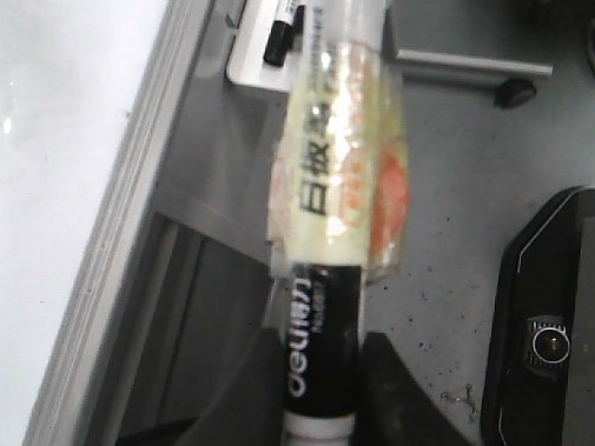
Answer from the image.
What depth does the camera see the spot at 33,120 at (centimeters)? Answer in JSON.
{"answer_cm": 23.7}
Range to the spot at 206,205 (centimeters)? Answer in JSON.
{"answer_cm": 41.4}
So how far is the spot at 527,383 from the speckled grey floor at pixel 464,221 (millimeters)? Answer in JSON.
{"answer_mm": 308}
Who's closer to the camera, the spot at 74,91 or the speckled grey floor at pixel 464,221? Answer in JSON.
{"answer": "spot at 74,91"}
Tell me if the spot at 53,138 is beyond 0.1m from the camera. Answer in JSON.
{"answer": true}
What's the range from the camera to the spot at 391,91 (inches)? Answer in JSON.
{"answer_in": 4.5}
